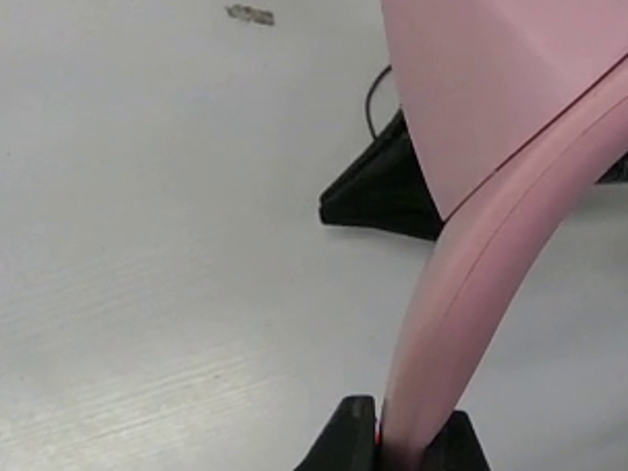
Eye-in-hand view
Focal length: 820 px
[INFO] depth of the spot at (529, 295) (centimetres): 53
[INFO] depth reading for the spot at (94, 142) (centimetres): 54
[INFO] the spot at (593, 276) compared to the spot at (471, 79), nearer: spot at (471, 79)
[INFO] the spot at (610, 279) distance from lens (centimetres): 54
[INFO] the spot at (268, 384) distance from viewpoint (centimetres): 51
